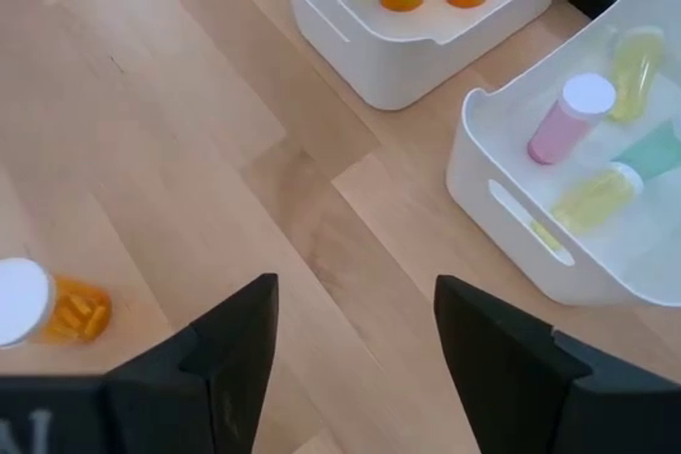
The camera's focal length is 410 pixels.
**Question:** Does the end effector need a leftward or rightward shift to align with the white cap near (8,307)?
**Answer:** Left

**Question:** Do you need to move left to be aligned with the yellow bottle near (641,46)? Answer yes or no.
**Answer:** No

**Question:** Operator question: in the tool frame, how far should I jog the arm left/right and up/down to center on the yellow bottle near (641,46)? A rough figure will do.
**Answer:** 8 inches right, 3 inches up

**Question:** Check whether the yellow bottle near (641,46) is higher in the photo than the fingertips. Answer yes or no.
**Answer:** Yes

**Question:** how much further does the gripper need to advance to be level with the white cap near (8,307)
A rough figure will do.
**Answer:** Approximately 3 inches

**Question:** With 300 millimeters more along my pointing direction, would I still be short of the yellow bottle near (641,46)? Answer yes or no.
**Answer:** No

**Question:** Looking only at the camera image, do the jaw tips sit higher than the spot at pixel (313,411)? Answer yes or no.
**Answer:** Yes

